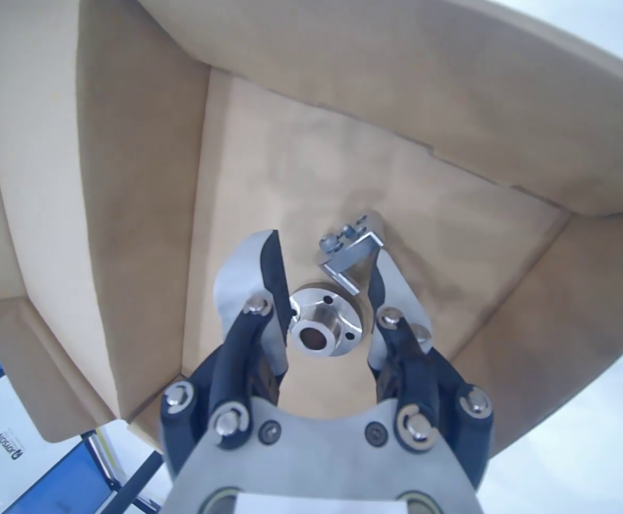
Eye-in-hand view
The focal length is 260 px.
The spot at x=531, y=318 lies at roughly 11.3 centimeters from the camera.
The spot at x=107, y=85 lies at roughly 10.0 centimeters from the camera.
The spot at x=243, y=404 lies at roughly 6.4 centimeters from the camera.
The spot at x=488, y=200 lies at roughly 11.9 centimeters from the camera.
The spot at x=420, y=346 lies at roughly 8.2 centimeters from the camera.
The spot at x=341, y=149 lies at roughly 13.0 centimeters from the camera.
